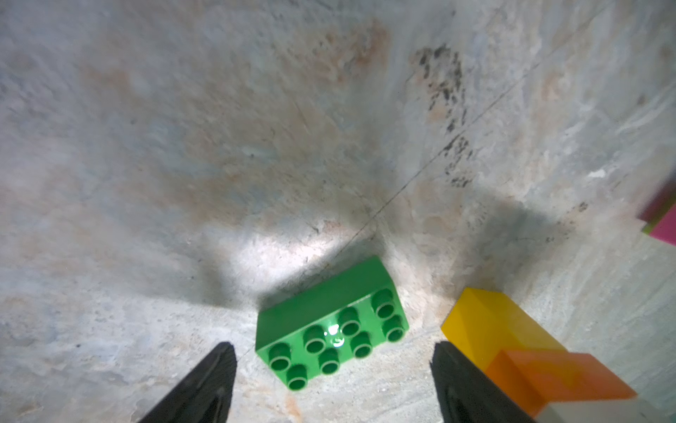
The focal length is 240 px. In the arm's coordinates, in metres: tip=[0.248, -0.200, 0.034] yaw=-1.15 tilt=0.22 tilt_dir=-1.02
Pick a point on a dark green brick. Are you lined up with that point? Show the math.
Dark green brick: at (331, 326)
Where the gripper would land: (329, 332)
Error right in the image: about 0.000 m
Error up in the image: about 0.003 m
Image right, in the arm's axes = (cos(yaw), sin(yaw)) = (cos(-1.15), sin(-1.15)) = (0.408, -0.913)
Image up, in the arm's axes = (-sin(yaw), cos(yaw)) = (0.913, 0.408)
Move = error right * image right + error up * image up = 0.000 * (0.408, -0.913) + 0.003 * (0.913, 0.408) = (0.003, 0.001) m
Target = tip + move = (0.248, -0.200) + (0.003, 0.001) = (0.251, -0.199) m
Distance to move = sqrt(0.003^2 + 0.001^2) = 0.003 m
Lined up (within 0.02 m)? 0.003 < 0.02, so yes
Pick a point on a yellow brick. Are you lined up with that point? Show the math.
Yellow brick: at (475, 322)
Where the gripper would land: (329, 332)
Error right in the image: about 0.078 m
Error up in the image: about -0.014 m, ignoring height (the point only appears above the landing spot because of the viewpoint)
Image right, in the arm's axes = (cos(yaw), sin(yaw)) = (cos(-1.15), sin(-1.15)) = (0.408, -0.913)
Image up, in the arm's axes = (-sin(yaw), cos(yaw)) = (0.913, 0.408)
Move = error right * image right + error up * image up = 0.078 * (0.408, -0.913) + (-0.014) * (0.913, 0.408) = (0.019, -0.077) m
Target = tip + move = (0.248, -0.200) + (0.019, -0.077) = (0.267, -0.277) m
Distance to move = sqrt(0.019^2 + (-0.077)^2) = 0.079 m
Lined up (within 0.02 m)? 0.079 >= 0.02, so no
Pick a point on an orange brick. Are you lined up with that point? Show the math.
Orange brick: at (548, 377)
Where the gripper would land: (329, 332)
Error right in the image: about 0.079 m
Error up in the image: about -0.006 m
Image right, in the arm's axes = (cos(yaw), sin(yaw)) = (cos(-1.15), sin(-1.15)) = (0.408, -0.913)
Image up, in the arm's axes = (-sin(yaw), cos(yaw)) = (0.913, 0.408)
Move = error right * image right + error up * image up = 0.079 * (0.408, -0.913) + (-0.006) * (0.913, 0.408) = (0.027, -0.075) m
Target = tip + move = (0.248, -0.200) + (0.027, -0.075) = (0.275, -0.275) m
Distance to move = sqrt(0.027^2 + (-0.075)^2) = 0.080 m
Lined up (within 0.02 m)? 0.080 >= 0.02, so no
